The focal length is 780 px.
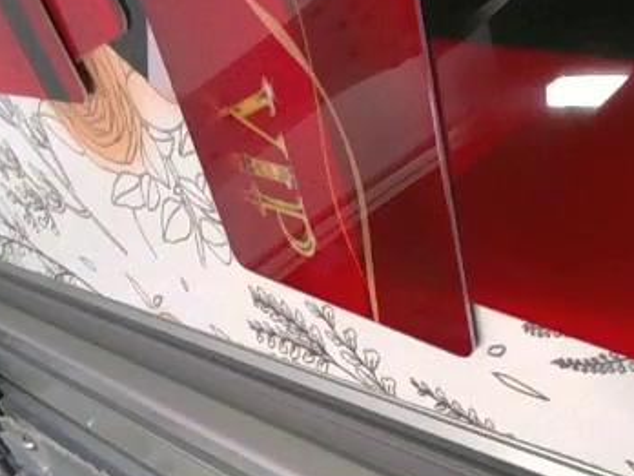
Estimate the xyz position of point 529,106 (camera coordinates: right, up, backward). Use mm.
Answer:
(22, 14, -80)

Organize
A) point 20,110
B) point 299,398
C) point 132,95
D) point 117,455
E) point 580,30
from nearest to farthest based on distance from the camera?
point 580,30 → point 132,95 → point 299,398 → point 20,110 → point 117,455

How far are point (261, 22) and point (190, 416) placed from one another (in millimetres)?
133

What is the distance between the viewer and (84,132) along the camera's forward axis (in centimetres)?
16.8

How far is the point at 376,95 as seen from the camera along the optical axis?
9.6 cm

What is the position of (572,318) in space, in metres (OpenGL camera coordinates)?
(0.031, -0.010, -0.090)

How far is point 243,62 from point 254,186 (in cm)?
2.2

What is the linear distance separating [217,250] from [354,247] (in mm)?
43

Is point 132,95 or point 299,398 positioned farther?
point 299,398

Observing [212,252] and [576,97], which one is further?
[212,252]

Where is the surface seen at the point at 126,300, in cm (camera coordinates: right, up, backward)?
(-4.7, -1.6, -20.6)

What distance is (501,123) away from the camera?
8.4cm

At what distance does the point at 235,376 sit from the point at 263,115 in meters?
0.087

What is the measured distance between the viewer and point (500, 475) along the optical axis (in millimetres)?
123

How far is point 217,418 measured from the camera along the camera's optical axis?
0.661 ft

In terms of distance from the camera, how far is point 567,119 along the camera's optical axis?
0.077m

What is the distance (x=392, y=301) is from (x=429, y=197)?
0.024m

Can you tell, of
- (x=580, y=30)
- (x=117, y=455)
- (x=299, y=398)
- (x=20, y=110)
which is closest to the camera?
(x=580, y=30)

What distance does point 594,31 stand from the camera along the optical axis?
7.0cm

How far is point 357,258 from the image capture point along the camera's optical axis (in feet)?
0.387

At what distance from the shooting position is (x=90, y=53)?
146mm

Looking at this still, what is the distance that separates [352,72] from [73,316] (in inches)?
7.40

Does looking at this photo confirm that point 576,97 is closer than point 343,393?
Yes
